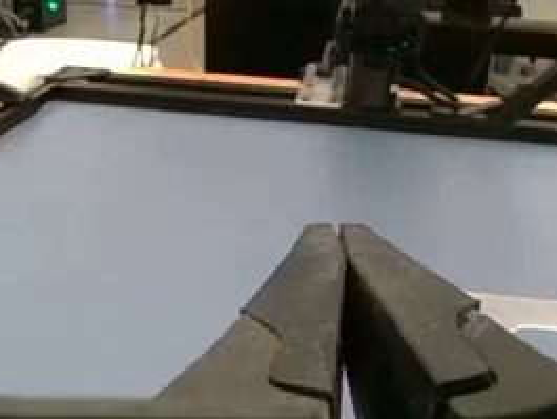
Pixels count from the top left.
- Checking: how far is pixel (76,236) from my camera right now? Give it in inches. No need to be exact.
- It's 19 inches away.
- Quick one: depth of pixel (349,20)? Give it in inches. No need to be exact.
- It's 28 inches away.
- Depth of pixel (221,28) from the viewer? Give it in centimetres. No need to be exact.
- Roughly 143 centimetres.
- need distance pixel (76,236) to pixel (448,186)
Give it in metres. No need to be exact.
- About 0.32 metres.
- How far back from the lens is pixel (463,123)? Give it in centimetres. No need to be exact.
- Looks like 73 centimetres.
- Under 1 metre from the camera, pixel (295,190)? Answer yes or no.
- Yes
